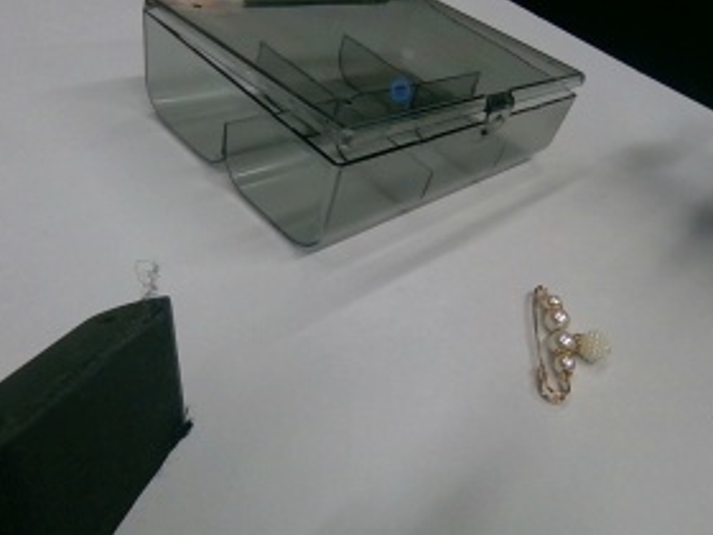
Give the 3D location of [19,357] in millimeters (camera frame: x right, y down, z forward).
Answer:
(-94, 25, 161)

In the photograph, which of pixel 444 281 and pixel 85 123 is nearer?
pixel 444 281

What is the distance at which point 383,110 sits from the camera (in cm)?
20.0

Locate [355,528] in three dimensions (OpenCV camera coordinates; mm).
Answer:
(0, 70, 146)

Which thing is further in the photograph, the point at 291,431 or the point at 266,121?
the point at 266,121

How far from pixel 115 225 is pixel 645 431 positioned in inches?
8.15

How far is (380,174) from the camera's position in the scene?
0.214m

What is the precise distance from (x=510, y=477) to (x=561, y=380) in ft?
0.154

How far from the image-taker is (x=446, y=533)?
15.0cm

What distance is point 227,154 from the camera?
0.760 feet

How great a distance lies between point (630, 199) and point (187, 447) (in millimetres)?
284

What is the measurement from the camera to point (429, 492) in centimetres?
15.8

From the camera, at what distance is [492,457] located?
6.72 inches

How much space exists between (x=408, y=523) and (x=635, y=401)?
0.354 feet

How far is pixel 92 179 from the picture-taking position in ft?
0.731

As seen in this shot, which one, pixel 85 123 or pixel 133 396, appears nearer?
pixel 133 396

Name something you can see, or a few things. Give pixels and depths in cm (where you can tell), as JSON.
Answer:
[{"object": "pin", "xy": [561, 345], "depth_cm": 20.7}, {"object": "box", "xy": [357, 95]}]

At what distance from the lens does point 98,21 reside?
319 mm
